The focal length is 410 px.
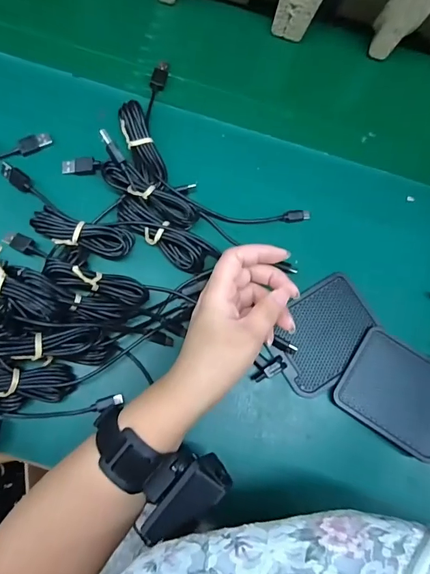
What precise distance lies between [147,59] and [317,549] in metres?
0.446

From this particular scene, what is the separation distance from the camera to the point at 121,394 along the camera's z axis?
1.118 feet

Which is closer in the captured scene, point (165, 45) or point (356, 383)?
point (356, 383)

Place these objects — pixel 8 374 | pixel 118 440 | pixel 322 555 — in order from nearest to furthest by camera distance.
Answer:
pixel 322 555 < pixel 118 440 < pixel 8 374

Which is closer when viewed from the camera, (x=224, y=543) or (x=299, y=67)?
(x=224, y=543)

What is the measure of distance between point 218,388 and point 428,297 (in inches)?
9.25

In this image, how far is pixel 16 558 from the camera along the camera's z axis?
0.269 m

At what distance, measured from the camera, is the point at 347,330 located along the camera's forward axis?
37.8 centimetres

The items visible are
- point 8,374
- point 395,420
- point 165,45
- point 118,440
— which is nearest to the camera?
point 118,440

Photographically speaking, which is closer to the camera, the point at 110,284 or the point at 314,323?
the point at 110,284

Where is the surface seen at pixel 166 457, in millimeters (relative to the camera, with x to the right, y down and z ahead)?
(-36, 121, 289)

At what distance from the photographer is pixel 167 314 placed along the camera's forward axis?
1.151ft

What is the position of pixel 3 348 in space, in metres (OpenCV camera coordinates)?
(-0.158, 0.045, 0.288)

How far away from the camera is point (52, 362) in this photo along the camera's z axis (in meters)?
0.319

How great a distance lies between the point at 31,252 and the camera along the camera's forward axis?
1.125 ft

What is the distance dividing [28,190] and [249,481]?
32.3cm

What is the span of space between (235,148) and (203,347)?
0.212 m

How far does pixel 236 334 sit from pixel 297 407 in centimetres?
12.0

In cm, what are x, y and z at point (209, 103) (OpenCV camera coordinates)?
(-0.8, -19.7, 43.2)

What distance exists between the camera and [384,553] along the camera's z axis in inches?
8.83

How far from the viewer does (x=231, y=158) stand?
0.395m

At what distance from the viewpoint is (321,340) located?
0.373 metres

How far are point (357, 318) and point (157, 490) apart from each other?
0.225m
